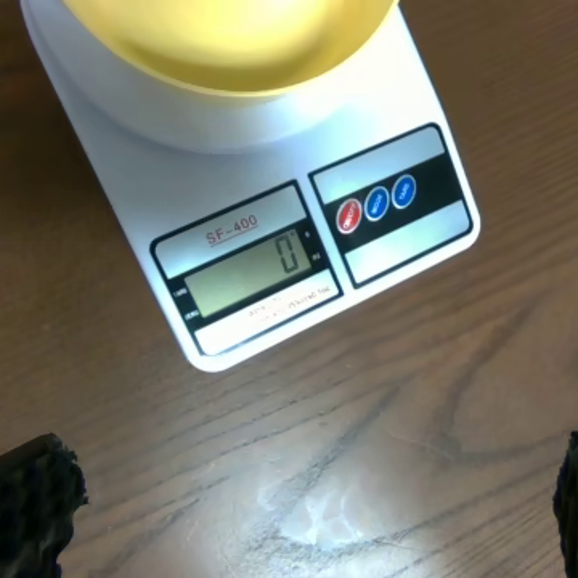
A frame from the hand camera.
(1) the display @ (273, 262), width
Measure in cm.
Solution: Looks like 1.8cm.
